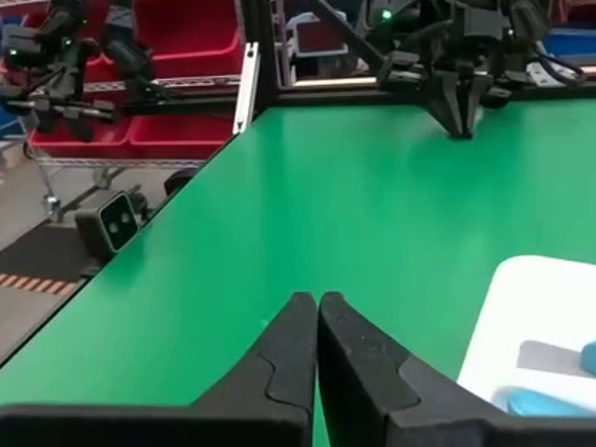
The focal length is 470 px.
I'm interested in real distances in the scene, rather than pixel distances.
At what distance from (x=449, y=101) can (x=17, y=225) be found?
86.34 inches

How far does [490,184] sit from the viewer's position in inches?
17.89

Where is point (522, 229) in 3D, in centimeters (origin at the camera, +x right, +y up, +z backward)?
(17.8, -0.5, -38.1)

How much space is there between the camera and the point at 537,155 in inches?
19.66

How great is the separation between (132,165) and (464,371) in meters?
1.881

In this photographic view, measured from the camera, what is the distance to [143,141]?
5.962 feet

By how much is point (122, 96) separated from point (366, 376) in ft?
2.998

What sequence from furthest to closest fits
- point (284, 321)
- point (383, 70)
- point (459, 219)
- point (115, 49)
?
point (115, 49) → point (383, 70) → point (459, 219) → point (284, 321)

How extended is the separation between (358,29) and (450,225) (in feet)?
1.145

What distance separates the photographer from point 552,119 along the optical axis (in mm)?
584

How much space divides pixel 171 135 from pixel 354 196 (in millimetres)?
1457

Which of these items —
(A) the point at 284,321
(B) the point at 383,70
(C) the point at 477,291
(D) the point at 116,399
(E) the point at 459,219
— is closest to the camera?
(A) the point at 284,321

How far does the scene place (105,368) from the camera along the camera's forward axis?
28.3 centimetres

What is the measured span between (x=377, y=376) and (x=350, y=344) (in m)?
0.011

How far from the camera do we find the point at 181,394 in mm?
261

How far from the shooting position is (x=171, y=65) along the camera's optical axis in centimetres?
153.6

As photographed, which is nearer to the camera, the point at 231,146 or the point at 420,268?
the point at 420,268

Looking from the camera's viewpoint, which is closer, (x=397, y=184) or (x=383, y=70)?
(x=397, y=184)

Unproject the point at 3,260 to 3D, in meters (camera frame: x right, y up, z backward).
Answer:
(-1.249, -0.155, -1.880)

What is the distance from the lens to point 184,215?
17.82 inches

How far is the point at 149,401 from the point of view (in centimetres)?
25.8

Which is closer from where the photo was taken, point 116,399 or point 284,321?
point 284,321

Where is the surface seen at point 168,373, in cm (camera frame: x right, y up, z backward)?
(-7.9, -9.1, -27.6)
